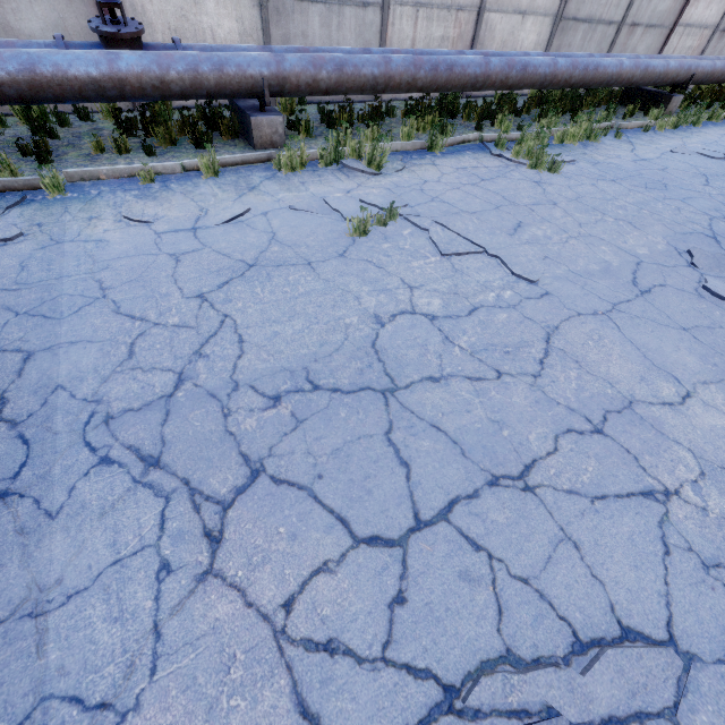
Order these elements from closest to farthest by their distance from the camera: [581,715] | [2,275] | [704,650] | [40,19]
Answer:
1. [581,715]
2. [704,650]
3. [2,275]
4. [40,19]

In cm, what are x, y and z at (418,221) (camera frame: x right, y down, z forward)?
(74, -187, 480)

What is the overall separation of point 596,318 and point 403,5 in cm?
954

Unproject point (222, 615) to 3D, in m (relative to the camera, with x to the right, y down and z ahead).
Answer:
(-0.68, 1.22, 1.75)

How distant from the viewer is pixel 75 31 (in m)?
6.53

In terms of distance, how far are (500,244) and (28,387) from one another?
190 inches

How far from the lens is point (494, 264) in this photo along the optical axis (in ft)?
13.9

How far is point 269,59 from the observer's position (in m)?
5.76

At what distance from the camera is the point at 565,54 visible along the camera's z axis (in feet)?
30.4

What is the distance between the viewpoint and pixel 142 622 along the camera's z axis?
1.71 m

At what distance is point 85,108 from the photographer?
678 centimetres

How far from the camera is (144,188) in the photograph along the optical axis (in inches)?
198

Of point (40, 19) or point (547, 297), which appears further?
point (40, 19)

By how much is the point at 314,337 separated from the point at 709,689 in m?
3.05

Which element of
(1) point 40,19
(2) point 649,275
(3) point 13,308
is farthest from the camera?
(1) point 40,19

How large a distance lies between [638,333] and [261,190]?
4991 mm

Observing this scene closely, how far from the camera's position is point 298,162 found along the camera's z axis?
18.5 feet

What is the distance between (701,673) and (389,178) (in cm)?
624

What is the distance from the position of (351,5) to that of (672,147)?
8.05 m

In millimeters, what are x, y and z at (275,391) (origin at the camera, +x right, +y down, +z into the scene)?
(-651, 217, 2723)

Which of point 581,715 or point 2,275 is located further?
point 2,275

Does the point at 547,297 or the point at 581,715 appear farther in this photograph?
the point at 547,297

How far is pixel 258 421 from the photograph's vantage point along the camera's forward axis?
2527 millimetres
